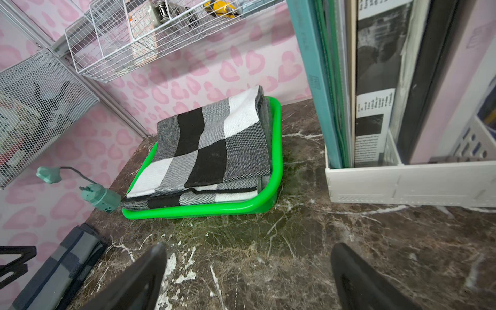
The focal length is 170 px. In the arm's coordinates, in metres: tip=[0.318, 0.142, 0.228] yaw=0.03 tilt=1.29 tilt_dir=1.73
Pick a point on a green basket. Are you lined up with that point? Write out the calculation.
Green basket: pixel (259, 204)
Where the gripper would land if it went straight down: (313, 309)
Error right in the picture ~ -0.034 m
Error up in the picture ~ 0.101 m
Picture right, in the arm's axes = (cos(yaw), sin(yaw)) = (cos(0.03), sin(0.03)) = (1.000, 0.030)
Picture up, in the arm's axes = (-sin(yaw), cos(yaw)) = (-0.030, 1.000)
Move = error right * picture right + error up * picture up = -0.034 * (1.000, 0.030) + 0.101 * (-0.030, 1.000) = (-0.037, 0.100) m
Target = tip + move = (0.318, 0.142) + (-0.037, 0.100) = (0.281, 0.242) m
Distance to move = sqrt((-0.037)**2 + 0.100**2) = 0.107 m
Lined up (within 0.02 m)? 0.107 >= 0.02, so no
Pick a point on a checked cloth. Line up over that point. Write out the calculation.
Checked cloth: pixel (209, 165)
Where the gripper would land if it went straight down: (313, 309)
Error right in the picture ~ -0.123 m
Error up in the picture ~ 0.191 m
Picture right, in the arm's axes = (cos(yaw), sin(yaw)) = (cos(0.03), sin(0.03)) = (1.000, 0.030)
Picture up, in the arm's axes = (-sin(yaw), cos(yaw)) = (-0.030, 1.000)
Move = error right * picture right + error up * picture up = -0.123 * (1.000, 0.030) + 0.191 * (-0.030, 1.000) = (-0.129, 0.187) m
Target = tip + move = (0.318, 0.142) + (-0.129, 0.187) = (0.189, 0.329) m
Distance to move = sqrt((-0.129)**2 + 0.187**2) = 0.227 m
Lined up to begin with (within 0.02 m)? 0.227 >= 0.02, so no
